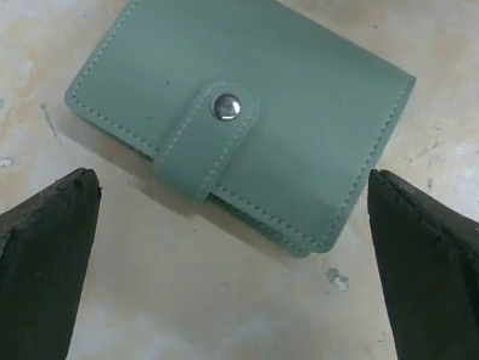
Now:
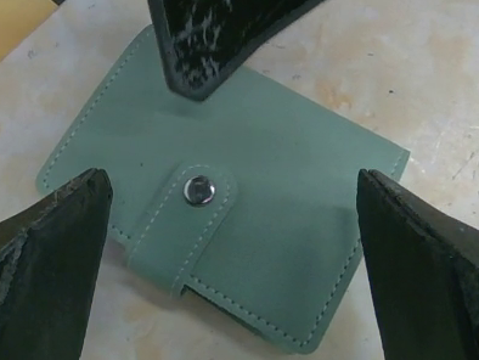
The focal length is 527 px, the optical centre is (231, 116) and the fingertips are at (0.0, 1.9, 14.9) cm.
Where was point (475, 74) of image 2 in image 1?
[466, 75]
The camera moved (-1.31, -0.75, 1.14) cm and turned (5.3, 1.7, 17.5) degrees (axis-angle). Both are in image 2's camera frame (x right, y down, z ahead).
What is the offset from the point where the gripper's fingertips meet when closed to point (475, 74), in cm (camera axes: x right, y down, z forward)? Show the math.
Match in image 1: (466, 75)
Lens distortion: small
With the camera's turn undone = (466, 75) rotated by (-5.3, -1.7, -17.5) degrees = (430, 58)
Shift in x = 430 − 475 = -45 px
Pixels from centre = 430 − 231 = 199 px
Depth = (focal length × move right − pixels from centre × move ahead) / shift = (527 × (-1.31) − 199 × 1.14) / (-45) = (-690.37 − 226.86) / (-45) = -917.23 / (-45) = 20.4 cm
Right of the camera = (x − centre x) × depth / focal length = (475 − 231) × 20.4 / 527 = 9.4 cm
Down from the camera = (y − centre y) × depth / focal length = (74 − 116) × 20.4 / 527 = -1.6 cm
Offset = (right, down, depth) − fingertips = (9.4, -1.6, 20.4) − (0.0, 1.9, 14.9) = (9.4, -3.5, 5.5) cm
Is that point where the fingertips would close? no
